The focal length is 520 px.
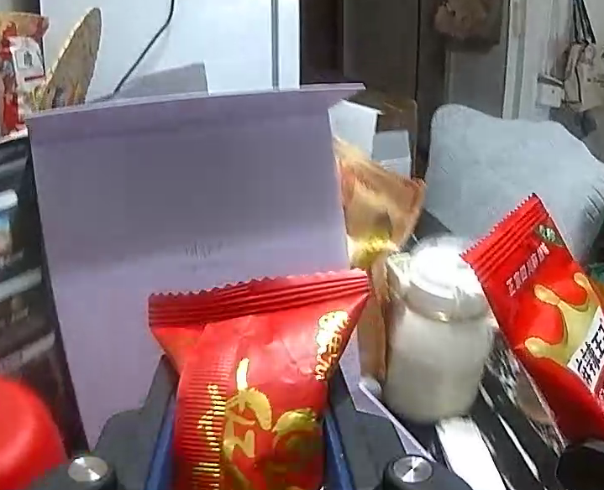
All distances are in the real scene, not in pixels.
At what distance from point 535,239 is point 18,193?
29.7 cm

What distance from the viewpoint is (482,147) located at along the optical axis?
0.853 meters

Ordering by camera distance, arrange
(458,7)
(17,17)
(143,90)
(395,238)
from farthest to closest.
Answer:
1. (458,7)
2. (17,17)
3. (143,90)
4. (395,238)

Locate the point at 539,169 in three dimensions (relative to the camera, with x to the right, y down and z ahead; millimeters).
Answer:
(370, -113, 733)

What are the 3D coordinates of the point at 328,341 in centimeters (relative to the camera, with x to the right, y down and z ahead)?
(0.5, 1.9, 10.2)

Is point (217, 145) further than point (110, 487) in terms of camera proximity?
Yes

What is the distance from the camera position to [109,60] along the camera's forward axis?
88.5cm

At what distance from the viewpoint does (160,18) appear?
0.878 meters

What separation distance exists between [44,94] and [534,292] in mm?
486

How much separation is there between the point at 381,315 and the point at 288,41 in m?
0.724

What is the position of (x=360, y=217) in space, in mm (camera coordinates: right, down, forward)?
(48, -22, 422)

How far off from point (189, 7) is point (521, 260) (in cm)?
91.7

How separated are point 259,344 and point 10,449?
0.192 m

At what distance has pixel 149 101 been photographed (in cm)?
28.7

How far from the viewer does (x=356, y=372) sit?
415 mm

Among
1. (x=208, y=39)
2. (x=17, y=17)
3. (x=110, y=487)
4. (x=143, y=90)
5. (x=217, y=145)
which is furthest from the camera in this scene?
(x=208, y=39)

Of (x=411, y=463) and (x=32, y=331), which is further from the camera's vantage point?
(x=32, y=331)

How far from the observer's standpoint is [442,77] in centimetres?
275.6

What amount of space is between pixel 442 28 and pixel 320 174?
2.139m

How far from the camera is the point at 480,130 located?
2.847 ft

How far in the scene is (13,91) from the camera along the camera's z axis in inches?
26.02

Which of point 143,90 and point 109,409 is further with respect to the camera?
point 143,90

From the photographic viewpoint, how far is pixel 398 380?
1.435 ft
